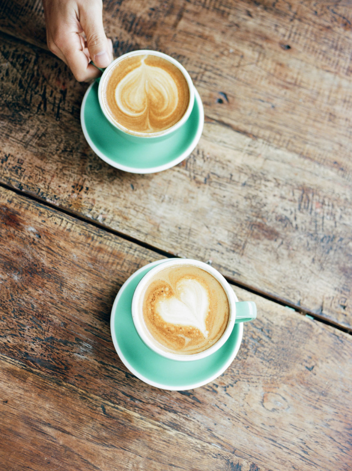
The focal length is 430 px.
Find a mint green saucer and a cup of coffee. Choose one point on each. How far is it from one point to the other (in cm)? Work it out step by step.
Mint green saucer: at (157, 362), depth ≈ 45.9 cm
Cup of coffee: at (187, 309), depth ≈ 44.3 cm
Offset across the image ≈ 6.7 cm
Depth offset = 45.9 − 44.3 = 1.6 cm
Distance = √(offset across the image² + depth offset²) = √(6.7² + 1.6²) = 6.9 cm
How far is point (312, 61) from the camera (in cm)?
57.5
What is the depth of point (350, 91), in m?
0.57
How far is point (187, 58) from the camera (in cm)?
56.1
